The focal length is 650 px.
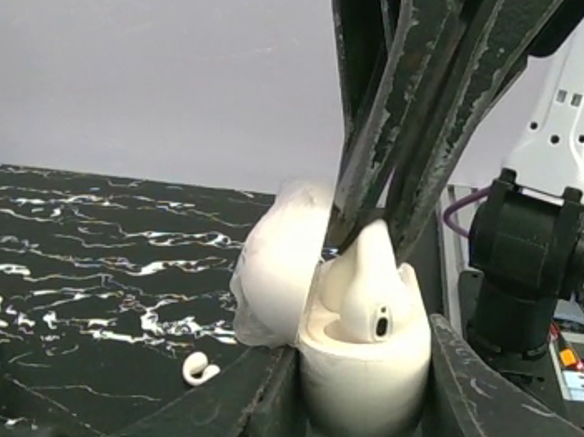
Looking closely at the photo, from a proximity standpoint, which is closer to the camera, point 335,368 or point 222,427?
point 222,427

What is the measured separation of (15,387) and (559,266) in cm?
39.0

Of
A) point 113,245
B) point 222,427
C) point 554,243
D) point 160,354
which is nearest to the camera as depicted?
point 222,427

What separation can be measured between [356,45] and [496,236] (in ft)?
1.074

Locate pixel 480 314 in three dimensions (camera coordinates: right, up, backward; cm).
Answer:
(15.3, -7.9, -51.3)

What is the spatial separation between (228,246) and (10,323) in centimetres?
20.6

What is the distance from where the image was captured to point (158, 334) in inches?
20.92

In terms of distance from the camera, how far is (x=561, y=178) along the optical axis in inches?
16.85

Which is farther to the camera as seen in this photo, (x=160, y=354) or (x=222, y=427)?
(x=160, y=354)

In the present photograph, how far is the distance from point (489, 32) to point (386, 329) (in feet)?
0.179

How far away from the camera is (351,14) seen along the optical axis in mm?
156

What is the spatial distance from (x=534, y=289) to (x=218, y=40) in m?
0.467

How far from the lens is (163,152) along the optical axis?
32.45 inches

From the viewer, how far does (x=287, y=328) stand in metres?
0.114

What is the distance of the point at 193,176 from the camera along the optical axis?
83.3 centimetres

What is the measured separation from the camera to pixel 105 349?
0.513 metres

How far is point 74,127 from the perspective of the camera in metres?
0.829

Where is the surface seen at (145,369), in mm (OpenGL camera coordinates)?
(-108, -113, -495)

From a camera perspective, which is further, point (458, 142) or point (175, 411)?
point (458, 142)

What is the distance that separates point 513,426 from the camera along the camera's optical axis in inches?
3.09

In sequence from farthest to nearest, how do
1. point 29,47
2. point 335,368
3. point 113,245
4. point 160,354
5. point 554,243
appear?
point 29,47 > point 113,245 > point 160,354 > point 554,243 > point 335,368

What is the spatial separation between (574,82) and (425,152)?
1.190 ft

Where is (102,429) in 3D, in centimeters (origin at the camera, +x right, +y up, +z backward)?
(-12.5, -14.1, -44.1)
